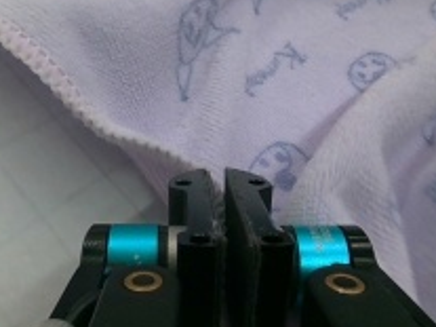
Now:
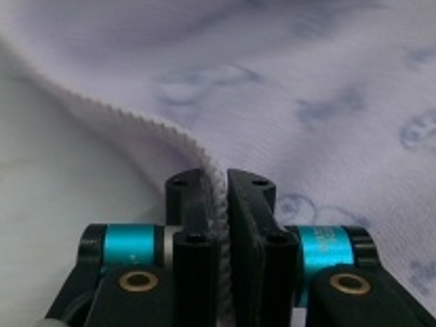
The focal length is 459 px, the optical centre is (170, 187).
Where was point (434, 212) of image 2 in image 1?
[254, 49]
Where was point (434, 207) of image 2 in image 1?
[254, 46]
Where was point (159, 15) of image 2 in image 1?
out of view
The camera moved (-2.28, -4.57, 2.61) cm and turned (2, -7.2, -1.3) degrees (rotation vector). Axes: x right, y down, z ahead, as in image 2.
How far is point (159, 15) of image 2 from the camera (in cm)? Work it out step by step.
Same point in image 1: out of view, so can't triangulate
Depth ≈ 14.5 cm
